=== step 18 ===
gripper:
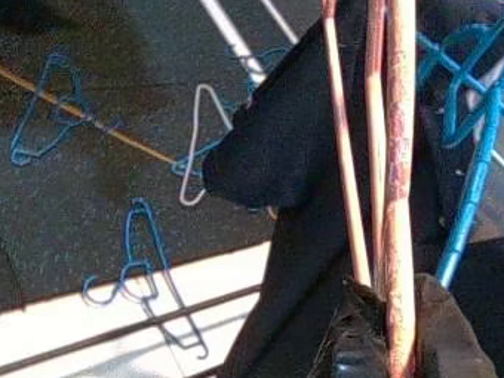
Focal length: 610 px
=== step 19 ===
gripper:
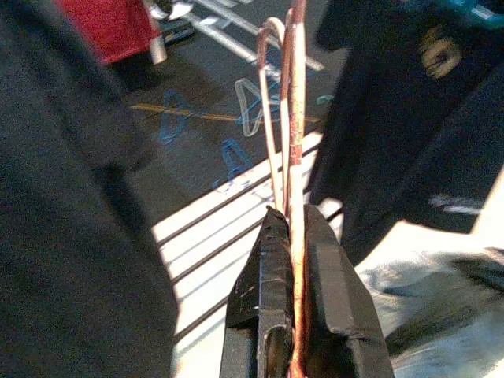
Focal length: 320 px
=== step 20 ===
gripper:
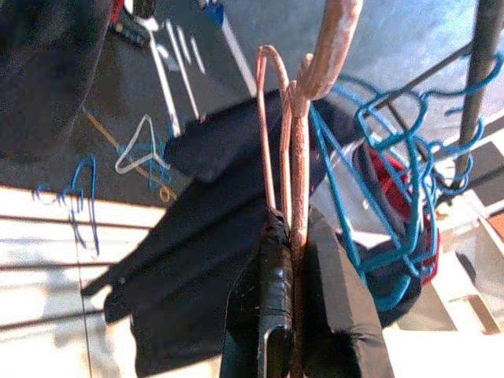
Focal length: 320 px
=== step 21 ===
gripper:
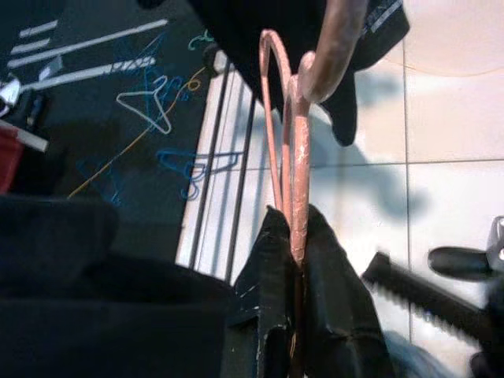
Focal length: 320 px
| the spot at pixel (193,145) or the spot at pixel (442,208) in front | The spot at pixel (442,208) |
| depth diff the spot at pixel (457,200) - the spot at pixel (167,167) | -305 mm |
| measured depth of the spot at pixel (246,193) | 939 mm |
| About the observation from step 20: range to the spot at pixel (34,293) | 733 mm |
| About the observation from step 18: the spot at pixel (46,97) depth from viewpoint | 1221 mm |
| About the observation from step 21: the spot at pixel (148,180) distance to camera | 1064 mm |
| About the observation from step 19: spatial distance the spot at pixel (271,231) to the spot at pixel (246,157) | 1004 mm |
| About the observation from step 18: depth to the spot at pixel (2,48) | 1258 mm |
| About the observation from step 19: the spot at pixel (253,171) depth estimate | 1052 mm |
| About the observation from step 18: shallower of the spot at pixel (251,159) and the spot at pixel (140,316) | The spot at pixel (251,159) |
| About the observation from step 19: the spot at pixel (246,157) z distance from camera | 1083 mm |
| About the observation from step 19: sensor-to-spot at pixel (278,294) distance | 67 mm |
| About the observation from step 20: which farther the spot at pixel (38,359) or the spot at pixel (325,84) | The spot at pixel (38,359) |
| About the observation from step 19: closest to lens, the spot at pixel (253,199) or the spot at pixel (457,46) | The spot at pixel (457,46) |
